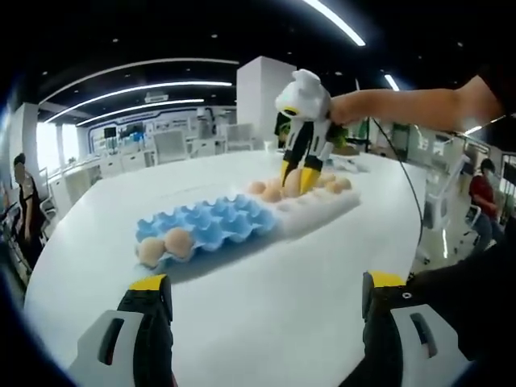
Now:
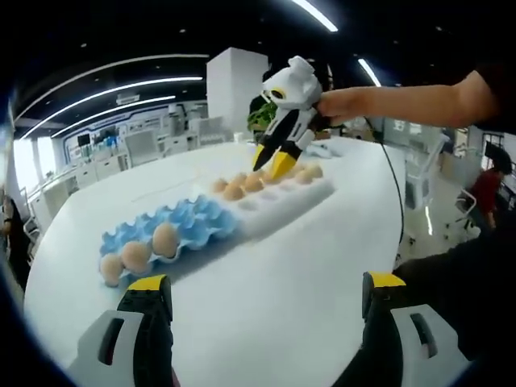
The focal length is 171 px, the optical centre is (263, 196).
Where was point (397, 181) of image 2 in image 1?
[416, 197]
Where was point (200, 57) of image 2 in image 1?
[230, 63]
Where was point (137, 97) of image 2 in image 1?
[166, 96]
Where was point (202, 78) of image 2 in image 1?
[232, 84]
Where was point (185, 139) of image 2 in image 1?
[212, 142]
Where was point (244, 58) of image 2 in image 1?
[275, 67]
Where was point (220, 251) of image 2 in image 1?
[258, 246]
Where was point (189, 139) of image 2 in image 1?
[216, 143]
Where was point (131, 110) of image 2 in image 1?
[159, 109]
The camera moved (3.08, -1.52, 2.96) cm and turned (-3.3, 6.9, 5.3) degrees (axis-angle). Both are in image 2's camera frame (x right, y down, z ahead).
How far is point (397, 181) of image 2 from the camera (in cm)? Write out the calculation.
Match in image 1: (416, 197)
Lens distortion: too large to triangulate
Depth by eye ≈ 48.3 cm
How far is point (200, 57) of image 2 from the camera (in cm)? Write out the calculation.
Match in image 1: (230, 63)
Lens distortion: too large to triangulate
Depth by eye ≈ 302.9 cm
